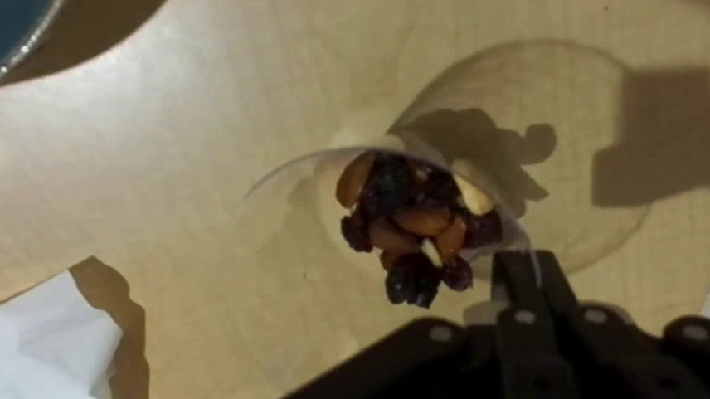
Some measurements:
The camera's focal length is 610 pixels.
- Tell me if point (559,105) is farther away than point (101,188).
- no
- Depth-wise, which is further back, point (36,109) or point (358,386)?
- point (36,109)
- Distance, point (101,188) to point (187,279)?
- about 0.046 metres
- Tell me which of point (187,279) and point (608,85) sits nearer to the lens.
- point (608,85)
- depth of point (315,199)
- about 0.228 metres
- I'm wondering how far point (36,109) is from point (608,85).
- about 0.197 metres
